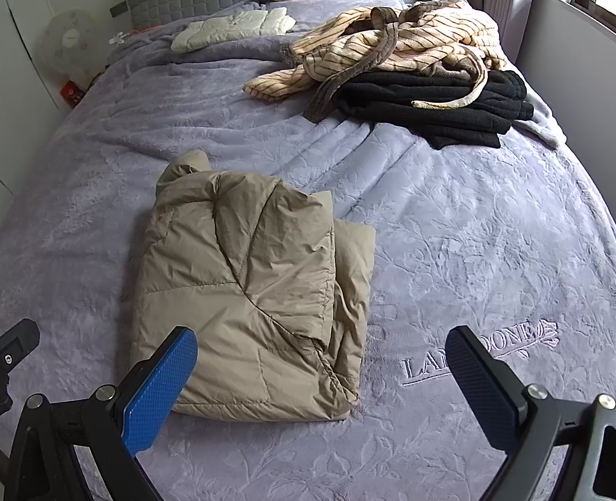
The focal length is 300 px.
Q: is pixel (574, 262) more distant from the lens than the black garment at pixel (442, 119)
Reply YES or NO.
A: NO
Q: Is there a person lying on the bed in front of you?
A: No, nobody is there.
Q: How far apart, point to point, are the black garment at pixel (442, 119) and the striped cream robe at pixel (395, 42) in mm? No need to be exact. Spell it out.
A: one hundred eighty-eight millimetres
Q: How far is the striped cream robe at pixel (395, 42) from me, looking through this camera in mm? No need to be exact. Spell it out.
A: four hundred seventy-three millimetres
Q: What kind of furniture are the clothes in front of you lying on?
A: A bed.
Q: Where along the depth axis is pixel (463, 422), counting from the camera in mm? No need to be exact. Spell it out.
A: two hundred sixty-four millimetres
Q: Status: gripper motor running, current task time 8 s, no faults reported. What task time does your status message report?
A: 8 s
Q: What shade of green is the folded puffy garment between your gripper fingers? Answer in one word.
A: Tan
